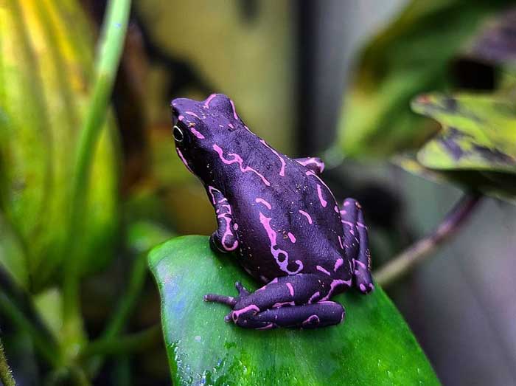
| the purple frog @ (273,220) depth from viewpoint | 103 mm |
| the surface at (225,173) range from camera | 109 mm |
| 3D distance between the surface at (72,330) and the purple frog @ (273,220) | 53 mm |
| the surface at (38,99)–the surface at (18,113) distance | 6 mm |
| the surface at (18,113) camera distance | 122 mm |
